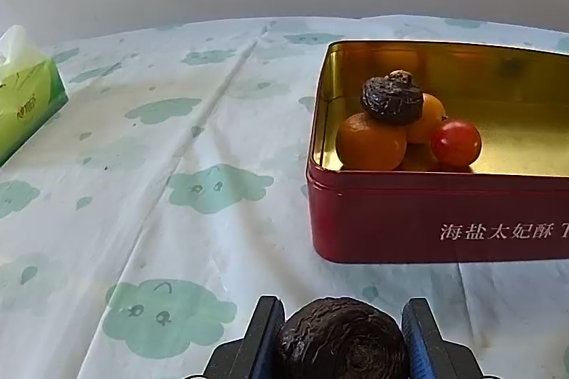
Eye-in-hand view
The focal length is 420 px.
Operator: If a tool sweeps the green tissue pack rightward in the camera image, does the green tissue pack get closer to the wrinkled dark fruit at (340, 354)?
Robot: Yes.
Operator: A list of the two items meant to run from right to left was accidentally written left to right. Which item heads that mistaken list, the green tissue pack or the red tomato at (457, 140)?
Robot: The green tissue pack.
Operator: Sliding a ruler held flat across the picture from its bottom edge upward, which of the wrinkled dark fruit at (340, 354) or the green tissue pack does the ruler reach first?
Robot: The wrinkled dark fruit.
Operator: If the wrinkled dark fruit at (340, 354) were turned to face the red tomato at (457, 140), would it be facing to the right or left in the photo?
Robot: Right.
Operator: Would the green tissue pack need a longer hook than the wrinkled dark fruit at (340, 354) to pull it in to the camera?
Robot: Yes.
